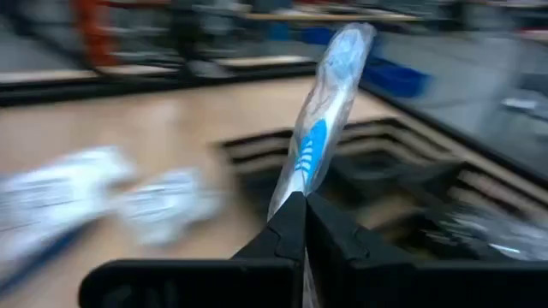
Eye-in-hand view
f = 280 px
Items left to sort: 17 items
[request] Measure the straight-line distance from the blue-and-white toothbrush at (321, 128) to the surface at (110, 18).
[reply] Straight line: 2.432 m.
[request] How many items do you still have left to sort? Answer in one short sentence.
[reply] There are 17 items left to sort.
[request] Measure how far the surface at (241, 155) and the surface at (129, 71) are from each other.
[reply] Estimated: 0.408 m.
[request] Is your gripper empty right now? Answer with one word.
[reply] No
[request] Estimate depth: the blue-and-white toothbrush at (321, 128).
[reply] The camera is 0.137 m from the blue-and-white toothbrush at (321, 128).
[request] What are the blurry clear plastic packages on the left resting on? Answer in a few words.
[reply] On the light brown tabletop
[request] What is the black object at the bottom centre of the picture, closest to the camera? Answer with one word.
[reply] Gripper
